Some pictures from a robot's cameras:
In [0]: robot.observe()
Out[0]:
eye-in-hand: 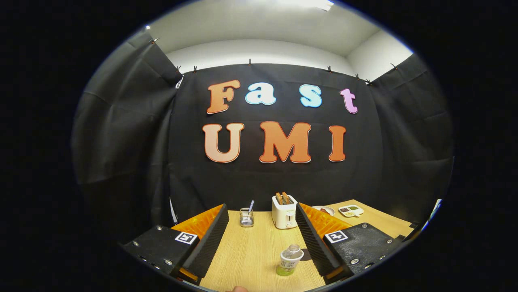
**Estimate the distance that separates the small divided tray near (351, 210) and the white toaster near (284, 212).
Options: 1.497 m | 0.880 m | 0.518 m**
0.518 m

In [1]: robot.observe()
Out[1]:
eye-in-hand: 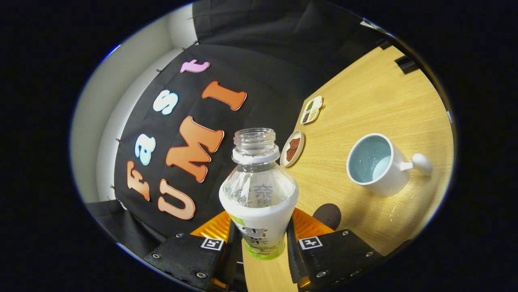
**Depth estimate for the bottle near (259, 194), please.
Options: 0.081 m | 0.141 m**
0.081 m

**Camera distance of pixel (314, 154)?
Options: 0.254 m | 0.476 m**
0.476 m

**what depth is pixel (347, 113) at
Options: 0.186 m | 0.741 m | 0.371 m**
0.371 m

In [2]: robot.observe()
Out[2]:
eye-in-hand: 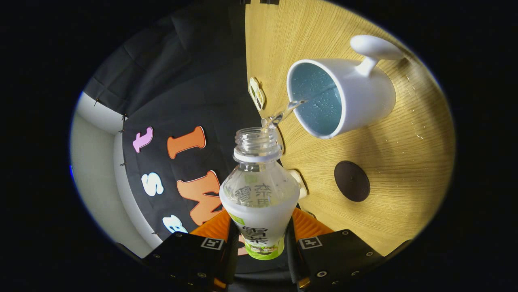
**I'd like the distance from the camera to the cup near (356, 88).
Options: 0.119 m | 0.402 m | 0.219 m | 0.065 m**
0.065 m

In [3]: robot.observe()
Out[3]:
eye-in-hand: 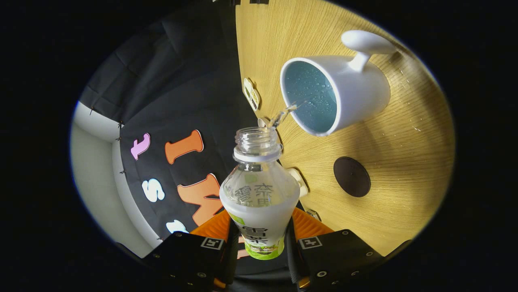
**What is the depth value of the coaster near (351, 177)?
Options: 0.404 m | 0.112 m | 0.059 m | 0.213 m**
0.213 m

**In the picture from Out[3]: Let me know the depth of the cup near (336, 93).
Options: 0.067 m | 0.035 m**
0.067 m

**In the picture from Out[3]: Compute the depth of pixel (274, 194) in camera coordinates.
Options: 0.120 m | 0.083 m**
0.083 m

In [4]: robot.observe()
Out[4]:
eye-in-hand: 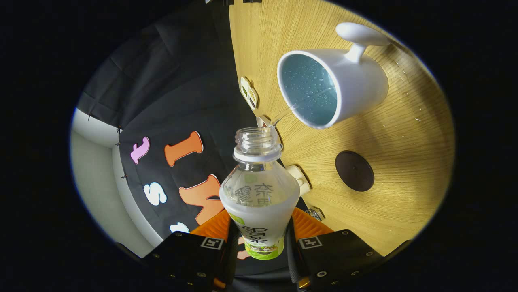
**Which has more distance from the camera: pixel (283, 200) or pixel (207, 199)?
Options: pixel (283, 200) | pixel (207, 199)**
pixel (207, 199)

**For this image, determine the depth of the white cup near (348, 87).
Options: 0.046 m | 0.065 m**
0.065 m

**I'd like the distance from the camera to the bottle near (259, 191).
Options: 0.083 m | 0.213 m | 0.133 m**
0.083 m

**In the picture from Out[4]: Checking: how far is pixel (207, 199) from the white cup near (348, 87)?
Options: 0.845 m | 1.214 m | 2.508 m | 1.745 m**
0.845 m

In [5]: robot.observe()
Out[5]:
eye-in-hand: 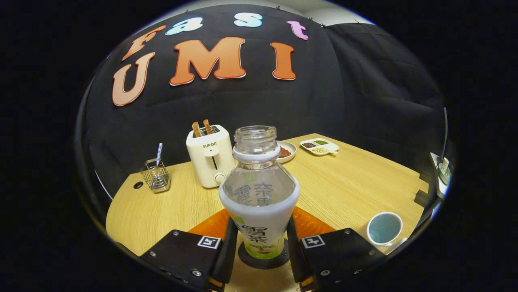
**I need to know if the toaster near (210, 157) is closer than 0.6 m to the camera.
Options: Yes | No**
Yes

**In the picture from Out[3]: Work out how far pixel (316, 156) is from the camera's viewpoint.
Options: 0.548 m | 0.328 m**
0.328 m

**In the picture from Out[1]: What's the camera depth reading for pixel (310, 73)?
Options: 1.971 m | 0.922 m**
0.922 m

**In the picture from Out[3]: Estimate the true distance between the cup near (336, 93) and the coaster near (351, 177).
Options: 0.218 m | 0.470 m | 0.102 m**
0.218 m

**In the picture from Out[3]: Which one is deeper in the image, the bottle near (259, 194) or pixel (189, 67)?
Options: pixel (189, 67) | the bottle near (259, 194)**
pixel (189, 67)

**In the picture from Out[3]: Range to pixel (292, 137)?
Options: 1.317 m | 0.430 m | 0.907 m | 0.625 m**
0.430 m

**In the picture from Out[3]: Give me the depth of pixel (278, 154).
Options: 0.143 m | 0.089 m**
0.089 m

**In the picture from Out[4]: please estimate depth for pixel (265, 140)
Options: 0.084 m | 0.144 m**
0.084 m

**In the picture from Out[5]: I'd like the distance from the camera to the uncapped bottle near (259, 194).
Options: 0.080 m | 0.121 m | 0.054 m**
0.080 m

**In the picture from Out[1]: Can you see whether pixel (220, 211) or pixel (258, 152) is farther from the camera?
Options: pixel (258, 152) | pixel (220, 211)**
pixel (220, 211)

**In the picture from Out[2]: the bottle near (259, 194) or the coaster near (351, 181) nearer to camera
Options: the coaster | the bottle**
the bottle

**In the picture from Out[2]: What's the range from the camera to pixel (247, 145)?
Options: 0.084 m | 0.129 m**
0.084 m

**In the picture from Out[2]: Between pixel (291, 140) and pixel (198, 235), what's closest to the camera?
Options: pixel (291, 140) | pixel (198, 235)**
pixel (198, 235)

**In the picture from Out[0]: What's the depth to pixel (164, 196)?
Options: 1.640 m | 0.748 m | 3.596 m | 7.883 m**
0.748 m

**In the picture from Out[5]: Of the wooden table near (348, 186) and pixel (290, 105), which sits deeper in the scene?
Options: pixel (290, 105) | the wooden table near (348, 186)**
pixel (290, 105)

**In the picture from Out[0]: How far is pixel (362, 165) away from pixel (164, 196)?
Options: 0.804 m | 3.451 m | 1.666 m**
1.666 m

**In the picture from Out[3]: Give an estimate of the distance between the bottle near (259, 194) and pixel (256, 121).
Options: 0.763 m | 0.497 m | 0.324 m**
0.763 m

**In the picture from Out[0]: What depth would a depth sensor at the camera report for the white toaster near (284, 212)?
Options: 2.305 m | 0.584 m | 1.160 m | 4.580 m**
0.584 m

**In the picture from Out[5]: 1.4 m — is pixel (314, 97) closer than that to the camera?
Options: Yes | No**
Yes

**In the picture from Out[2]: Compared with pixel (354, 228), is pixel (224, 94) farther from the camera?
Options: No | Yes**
Yes

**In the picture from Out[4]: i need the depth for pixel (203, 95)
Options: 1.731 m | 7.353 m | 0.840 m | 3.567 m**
0.840 m

